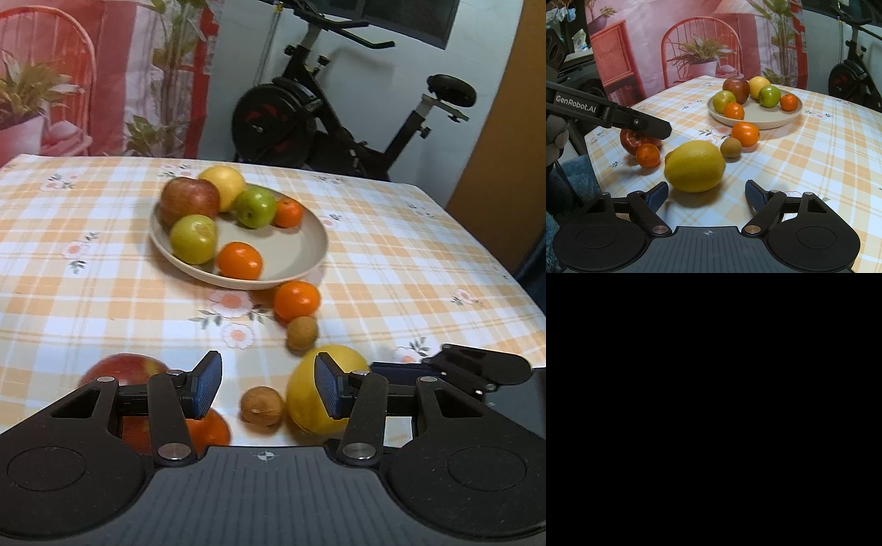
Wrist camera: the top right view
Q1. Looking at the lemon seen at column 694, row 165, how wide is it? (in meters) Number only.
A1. 0.055

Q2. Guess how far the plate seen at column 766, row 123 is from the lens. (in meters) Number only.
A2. 0.221

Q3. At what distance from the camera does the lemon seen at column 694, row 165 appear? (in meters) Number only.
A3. 0.129

